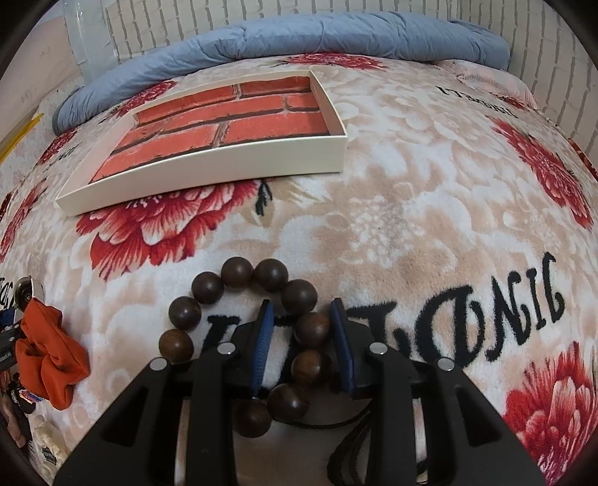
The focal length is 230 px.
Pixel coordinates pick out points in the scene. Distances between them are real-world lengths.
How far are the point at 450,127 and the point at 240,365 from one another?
1.081 ft

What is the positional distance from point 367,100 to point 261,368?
1.072 feet

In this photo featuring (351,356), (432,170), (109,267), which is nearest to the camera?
(351,356)

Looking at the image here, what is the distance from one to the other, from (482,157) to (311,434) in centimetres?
29.7

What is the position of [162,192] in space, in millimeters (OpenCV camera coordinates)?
(-129, -49, 185)

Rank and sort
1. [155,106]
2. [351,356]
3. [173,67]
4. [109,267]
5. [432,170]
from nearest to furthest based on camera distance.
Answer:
[351,356]
[109,267]
[432,170]
[155,106]
[173,67]

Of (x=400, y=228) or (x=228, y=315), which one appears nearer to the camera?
(x=228, y=315)

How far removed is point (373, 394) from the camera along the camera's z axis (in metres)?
0.06

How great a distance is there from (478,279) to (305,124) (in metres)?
0.22

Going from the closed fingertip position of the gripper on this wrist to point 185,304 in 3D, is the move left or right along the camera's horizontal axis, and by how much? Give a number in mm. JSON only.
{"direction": "left", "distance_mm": 62}

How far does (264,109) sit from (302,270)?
236 millimetres

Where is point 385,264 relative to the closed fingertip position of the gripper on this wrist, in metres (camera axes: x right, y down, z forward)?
(0.049, -0.025, 0.000)

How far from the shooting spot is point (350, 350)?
0.08 m

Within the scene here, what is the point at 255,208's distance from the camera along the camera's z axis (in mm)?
165

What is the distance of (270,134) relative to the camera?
0.22 meters

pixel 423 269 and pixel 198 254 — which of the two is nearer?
pixel 423 269

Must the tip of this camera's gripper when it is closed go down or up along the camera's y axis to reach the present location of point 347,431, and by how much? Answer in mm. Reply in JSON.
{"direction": "down", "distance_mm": 49}

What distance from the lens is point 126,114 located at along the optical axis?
27.0 cm

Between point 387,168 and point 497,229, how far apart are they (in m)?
0.11

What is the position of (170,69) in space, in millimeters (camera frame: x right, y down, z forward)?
(-430, -586, 506)

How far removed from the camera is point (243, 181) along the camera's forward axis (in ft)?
0.61

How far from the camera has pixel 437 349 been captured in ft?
0.31

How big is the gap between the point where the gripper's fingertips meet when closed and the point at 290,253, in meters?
0.03

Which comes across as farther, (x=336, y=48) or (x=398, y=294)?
(x=336, y=48)

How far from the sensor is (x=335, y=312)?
0.345 feet

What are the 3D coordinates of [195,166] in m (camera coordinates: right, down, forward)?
(-0.082, -0.063, 0.161)

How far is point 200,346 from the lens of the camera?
0.354 feet
